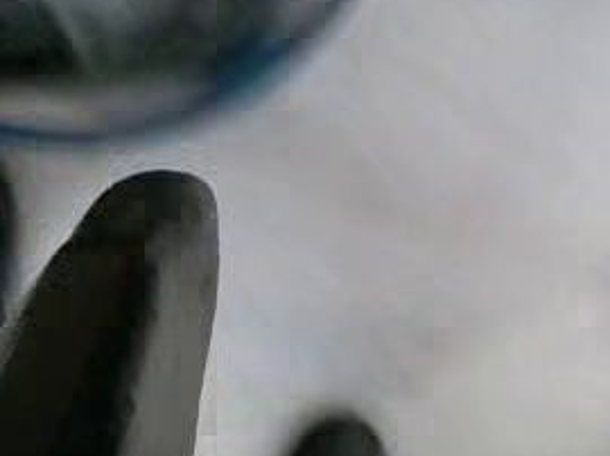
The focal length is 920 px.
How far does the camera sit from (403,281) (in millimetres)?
620

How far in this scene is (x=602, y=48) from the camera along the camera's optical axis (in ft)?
2.017

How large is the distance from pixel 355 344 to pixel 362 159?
12.5 centimetres

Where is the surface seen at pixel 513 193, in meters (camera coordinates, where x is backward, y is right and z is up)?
(-0.617, 0.140, 0.024)

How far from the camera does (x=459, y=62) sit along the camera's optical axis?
618mm

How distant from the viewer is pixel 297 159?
62.3 centimetres

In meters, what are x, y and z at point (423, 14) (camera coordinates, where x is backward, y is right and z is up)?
(-0.619, 0.082, 0.148)

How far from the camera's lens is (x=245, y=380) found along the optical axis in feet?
2.051

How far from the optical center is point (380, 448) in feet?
2.035

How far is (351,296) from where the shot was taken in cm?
62.1

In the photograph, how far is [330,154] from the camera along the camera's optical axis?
0.622 metres

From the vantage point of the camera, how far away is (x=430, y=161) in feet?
2.032

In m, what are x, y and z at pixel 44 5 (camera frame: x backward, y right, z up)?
(-0.460, -0.136, 0.115)
